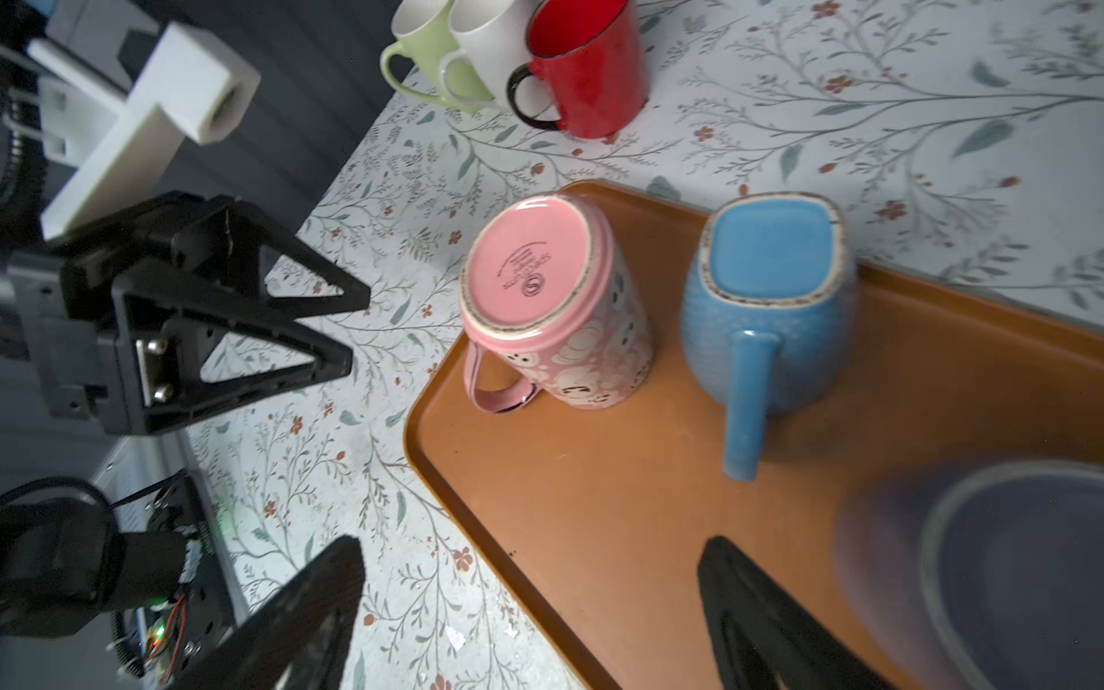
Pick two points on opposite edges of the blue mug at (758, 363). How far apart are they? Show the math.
Actual span ≈ 12.1 cm
Opposite edges: (739, 479), (787, 192)
Span in pixels = sqrt((787 - 739)^2 + (479 - 192)^2) = 291 px
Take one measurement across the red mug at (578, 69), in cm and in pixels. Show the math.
Actual span ≈ 10.6 cm
Opposite edges: (516, 69), (644, 69)
Span in pixels = 644 - 516 = 128 px
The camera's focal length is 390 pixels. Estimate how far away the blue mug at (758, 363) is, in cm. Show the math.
Distance = focal length * actual span / span in pixels = 390 * 12.1 / 291 = 16.2 cm
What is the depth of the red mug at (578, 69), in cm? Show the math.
Distance = focal length * actual span / span in pixels = 390 * 10.6 / 128 = 32.3 cm
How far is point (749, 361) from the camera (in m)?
0.16
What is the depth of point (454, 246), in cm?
39.8
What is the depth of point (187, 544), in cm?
39.1
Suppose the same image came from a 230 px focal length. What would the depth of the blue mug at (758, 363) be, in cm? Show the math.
Distance = focal length * actual span / span in pixels = 230 * 12.1 / 291 = 9.6 cm
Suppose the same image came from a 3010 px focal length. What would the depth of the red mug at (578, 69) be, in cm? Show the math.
Distance = focal length * actual span / span in pixels = 3010 * 10.6 / 128 = 249.3 cm
